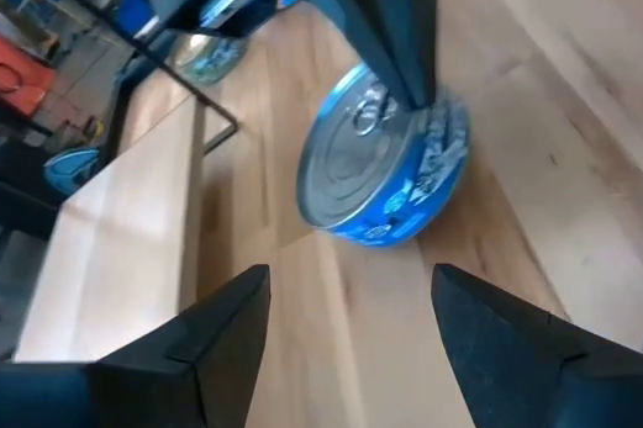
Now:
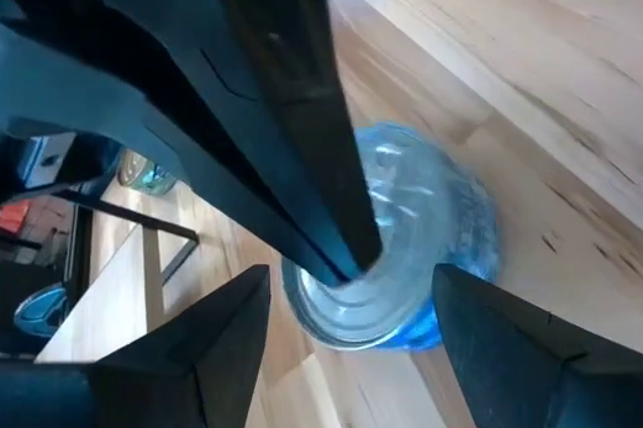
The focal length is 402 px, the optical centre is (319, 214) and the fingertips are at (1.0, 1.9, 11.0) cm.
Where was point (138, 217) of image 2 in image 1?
[193, 89]
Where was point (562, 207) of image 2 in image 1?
[573, 135]
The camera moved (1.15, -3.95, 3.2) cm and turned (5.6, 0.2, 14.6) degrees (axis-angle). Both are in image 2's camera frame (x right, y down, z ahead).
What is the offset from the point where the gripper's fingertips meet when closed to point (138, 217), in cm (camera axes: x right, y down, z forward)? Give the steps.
Match in image 1: (193, 89)
Lens distortion: small
Without the rotation = (193, 89) rotated by (-5.6, -0.2, -14.6) degrees = (172, 165)
Shift in y = 165 − 217 = -52 px
Pixels from centre = 165 − 214 = -49 px
Depth = (focal length × move down − pixels from centre × move ahead) ÷ shift = (402 × (-3.95) − (-49) × 3.2) ÷ (-52) = (-1587.9 − (-156.8)) ÷ (-52) = -1431.1 ÷ (-52) = 27.5 cm
Right of the camera = (x − centre x) × depth ÷ focal length = (138 − 319) × 27.5 ÷ 402 = -12.4 cm
Down from the camera = (y − centre y) × depth ÷ focal length = (217 − 214) × 27.5 ÷ 402 = 0.2 cm
Offset = (right, down, depth) − fingertips = (-12.4, 0.2, 27.5) − (1.0, 1.9, 11.0) = (-13.4, -1.7, 16.5) cm
If I closed now, would that point be between the fingertips? no
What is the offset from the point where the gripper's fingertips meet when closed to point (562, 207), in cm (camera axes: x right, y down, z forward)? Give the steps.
Match in image 1: (573, 135)
Lens distortion: small
Without the rotation = (573, 135) rotated by (-5.6, -0.2, -14.6) degrees = (543, 115)
Shift in y = 115 − 207 = -92 px
Pixels from centre = 115 − 214 = -99 px
Depth = (focal length × move down − pixels from centre × move ahead) ÷ shift = (402 × (-3.95) − (-99) × 3.2) ÷ (-92) = (-1587.9 − (-316.8)) ÷ (-92) = -1271.1 ÷ (-92) = 13.8 cm
Right of the camera = (x − centre x) × depth ÷ focal length = (562 − 319) × 13.8 ÷ 402 = 8.3 cm
Down from the camera = (y − centre y) × depth ÷ focal length = (207 − 214) × 13.8 ÷ 402 = -0.2 cm
Offset = (right, down, depth) − fingertips = (8.3, -0.2, 13.8) − (1.0, 1.9, 11.0) = (7.3, -2.1, 2.8) cm
If I closed now, would that point be between the fingertips? no
